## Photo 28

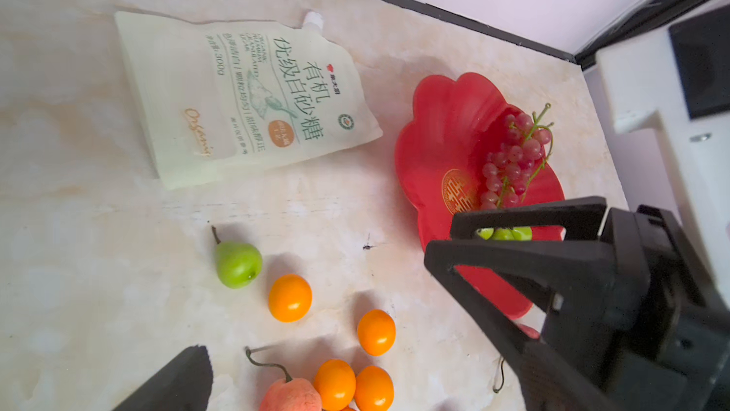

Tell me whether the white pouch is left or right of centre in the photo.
left

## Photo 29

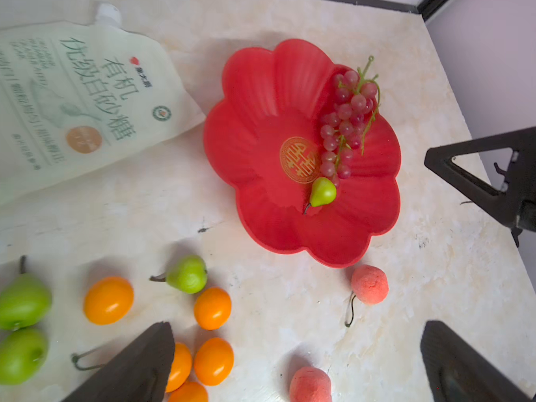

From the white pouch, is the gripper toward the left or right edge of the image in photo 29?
right

